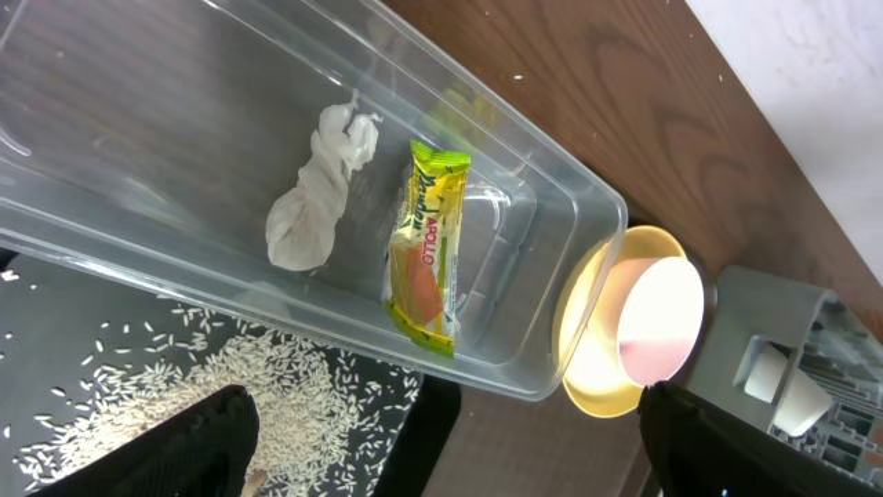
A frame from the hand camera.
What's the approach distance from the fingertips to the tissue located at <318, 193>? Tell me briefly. 0.165 m ahead.
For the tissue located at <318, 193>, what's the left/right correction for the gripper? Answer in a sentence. I'd say 0.070 m to the left.
